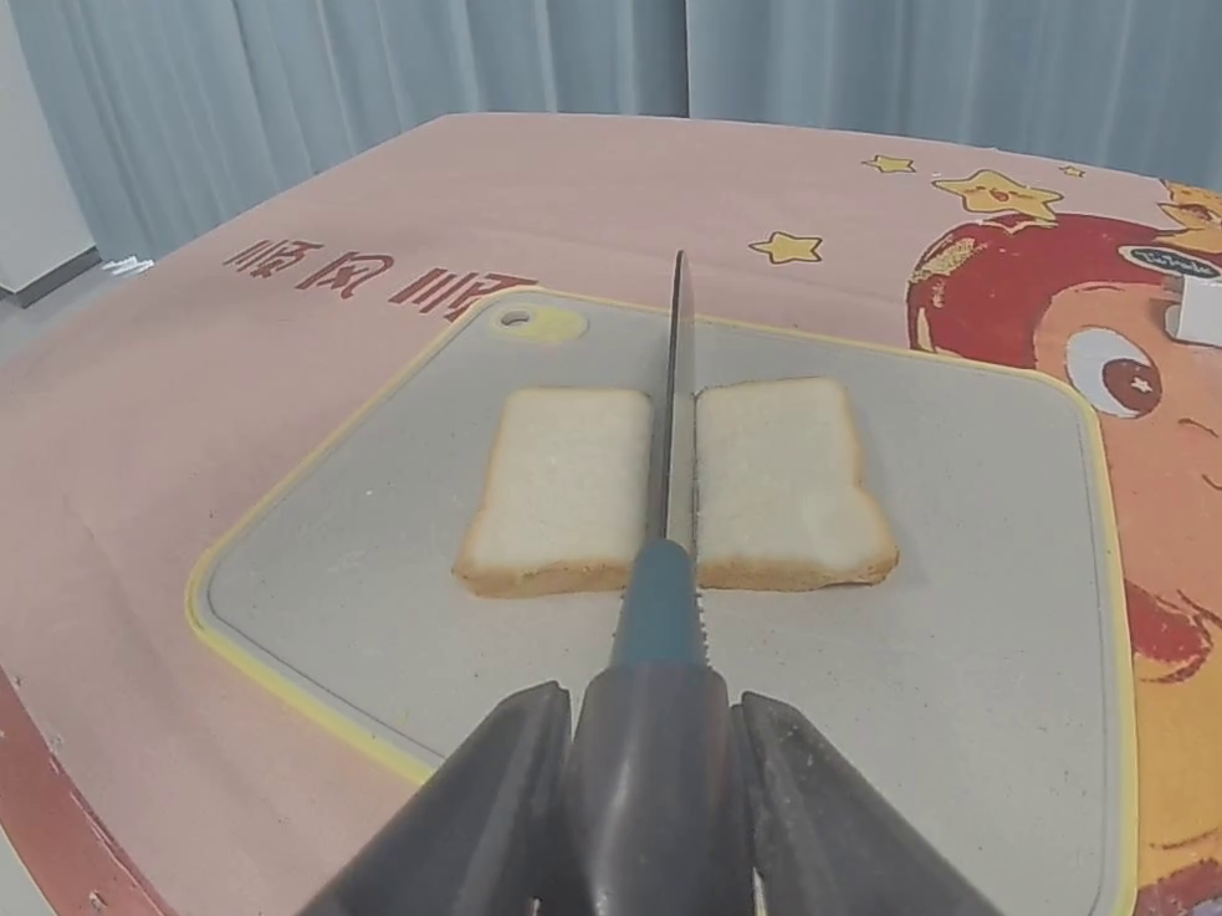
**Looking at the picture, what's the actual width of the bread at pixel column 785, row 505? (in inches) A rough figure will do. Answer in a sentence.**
Edge to edge, the bread at pixel column 785, row 505 spans 2 inches.

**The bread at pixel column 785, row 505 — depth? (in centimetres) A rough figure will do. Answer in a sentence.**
Looking through the camera, the bread at pixel column 785, row 505 is about 17 centimetres away.

